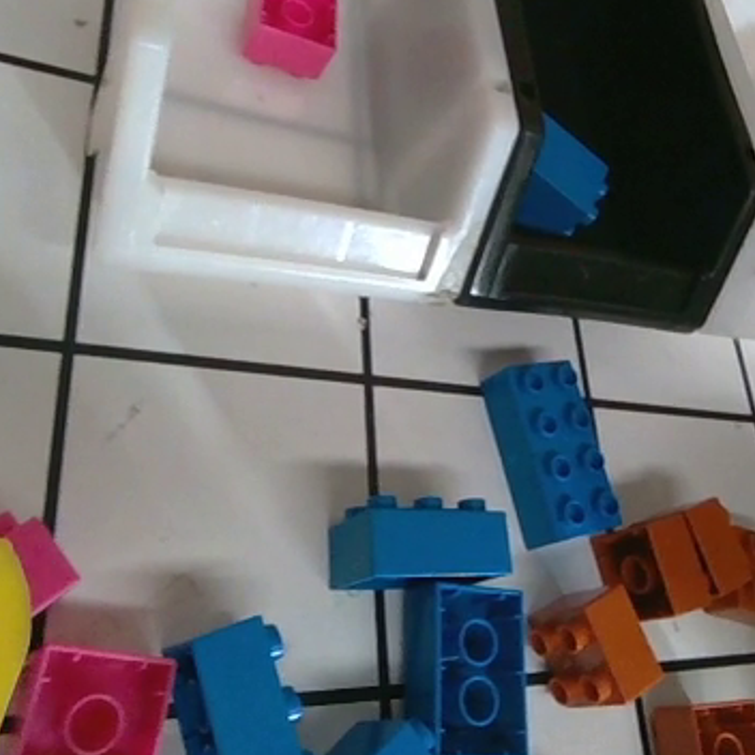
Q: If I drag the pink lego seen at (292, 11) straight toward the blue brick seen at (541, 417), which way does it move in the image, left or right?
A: Right
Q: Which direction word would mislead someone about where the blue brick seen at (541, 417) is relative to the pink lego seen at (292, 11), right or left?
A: Left
